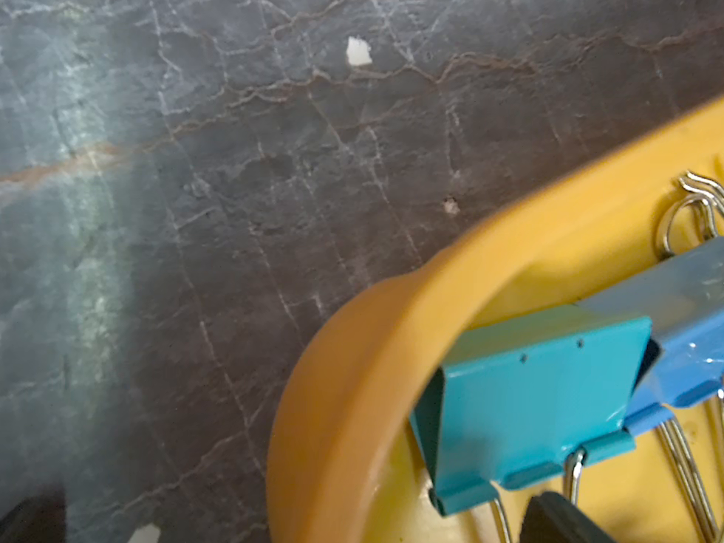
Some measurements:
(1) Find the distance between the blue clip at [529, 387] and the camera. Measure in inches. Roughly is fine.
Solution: 4
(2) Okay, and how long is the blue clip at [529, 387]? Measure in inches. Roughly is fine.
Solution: 2
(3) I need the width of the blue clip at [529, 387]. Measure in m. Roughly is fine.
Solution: 0.03
